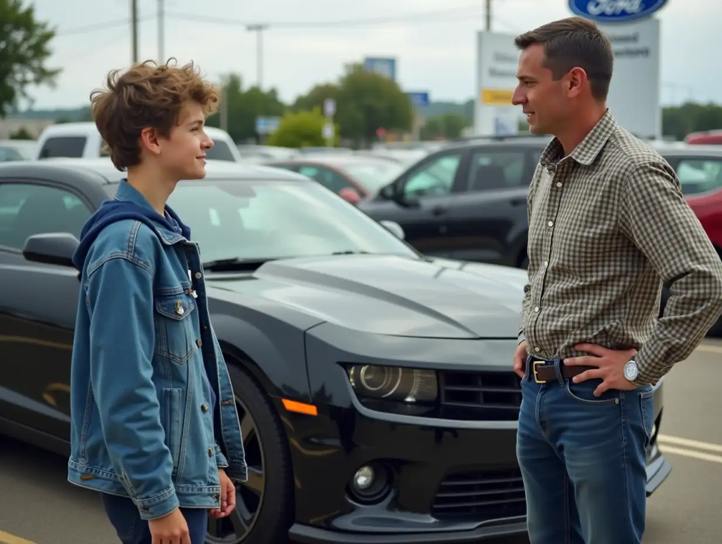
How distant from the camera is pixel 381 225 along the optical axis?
6031 millimetres

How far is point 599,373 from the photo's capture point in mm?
2637

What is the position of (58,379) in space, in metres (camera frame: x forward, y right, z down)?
(4.73, -1.27, 0.45)

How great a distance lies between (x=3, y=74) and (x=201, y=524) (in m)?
55.0

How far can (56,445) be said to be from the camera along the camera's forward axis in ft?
16.0

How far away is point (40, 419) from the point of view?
16.1 feet

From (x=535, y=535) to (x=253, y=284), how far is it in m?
2.03

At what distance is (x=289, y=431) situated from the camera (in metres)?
3.97

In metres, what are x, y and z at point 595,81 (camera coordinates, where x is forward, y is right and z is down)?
(2.72, 0.57, -0.46)

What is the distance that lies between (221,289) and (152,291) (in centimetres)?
218

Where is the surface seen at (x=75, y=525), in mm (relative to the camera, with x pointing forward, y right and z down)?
(4695, -1190, 1056)

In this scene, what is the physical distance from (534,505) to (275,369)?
4.53 ft

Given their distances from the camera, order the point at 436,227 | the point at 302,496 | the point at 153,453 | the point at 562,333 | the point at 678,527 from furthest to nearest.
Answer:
1. the point at 436,227
2. the point at 678,527
3. the point at 302,496
4. the point at 562,333
5. the point at 153,453

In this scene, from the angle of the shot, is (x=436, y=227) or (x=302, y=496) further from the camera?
(x=436, y=227)

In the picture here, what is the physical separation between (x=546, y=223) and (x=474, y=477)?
143 centimetres

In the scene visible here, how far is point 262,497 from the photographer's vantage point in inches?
159

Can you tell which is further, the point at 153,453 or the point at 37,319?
the point at 37,319

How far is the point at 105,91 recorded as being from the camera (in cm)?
251

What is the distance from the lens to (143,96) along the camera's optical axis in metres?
2.43

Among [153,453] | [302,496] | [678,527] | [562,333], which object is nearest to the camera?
[153,453]

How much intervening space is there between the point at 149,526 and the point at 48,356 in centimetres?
257

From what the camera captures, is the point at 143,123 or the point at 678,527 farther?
the point at 678,527

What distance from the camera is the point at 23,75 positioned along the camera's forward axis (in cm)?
5472
